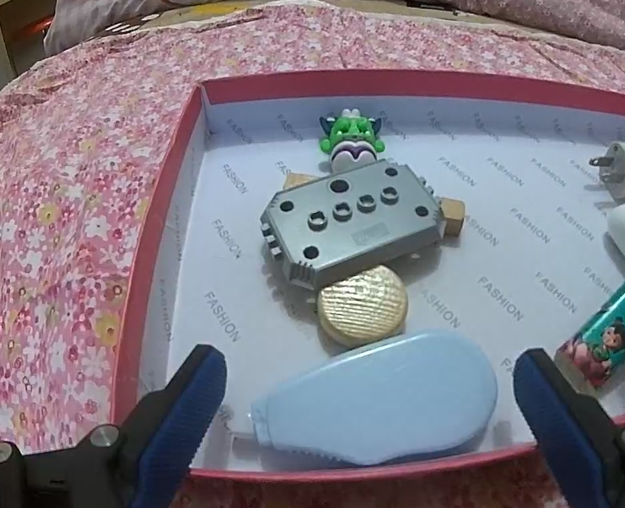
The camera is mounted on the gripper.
- What's the distance from my viewpoint to point (583,127) in inches?
- Roughly 7.9 inches
- How much further away from here is point (279,165) than point (481,428) in inches?
- Roughly 3.2 inches
- Which lies at a shorter distance from the camera: point (339,50) or point (559,289)?
- Point (559,289)
- the depth at point (431,214) in inches?
- Roughly 5.9 inches
- Where along the depth axis is point (392,228), counting from the camera in inches?
- Roughly 5.7 inches
